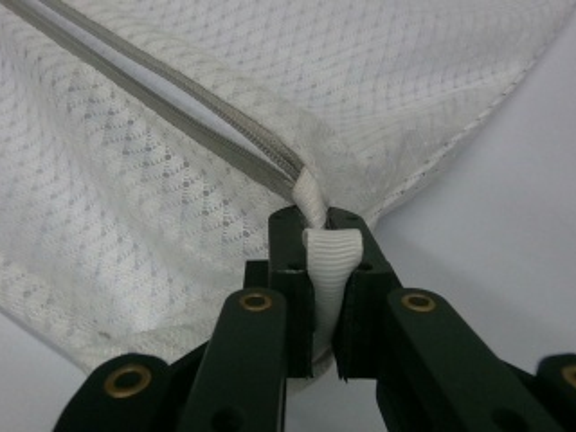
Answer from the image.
How far does the camera sit from the spot at (389, 396) in inches? Reply in plain English. Somewhere near 2.8 in.
Is the spot at (267, 216) more distant from the camera than 2 in? Yes
Which is the far one, the spot at (8, 53) or the spot at (301, 81)? Reply in plain English. the spot at (301, 81)
How far apart are the spot at (389, 42) and the spot at (188, 238) in real space, point to point in inches? Reply in plain English. ~5.1 in
How much distance separates the camera from the spot at (188, 238) in inches? Reply in plain English. Maybe 4.1 in.
How distant is the spot at (510, 189) from the spot at (389, 396) in inches? Reply in plain English. That's roughly 4.7 in.
Looking at this photo, what's the depth of the spot at (510, 189) in inches? Reply in plain English. Its depth is about 6.2 in.
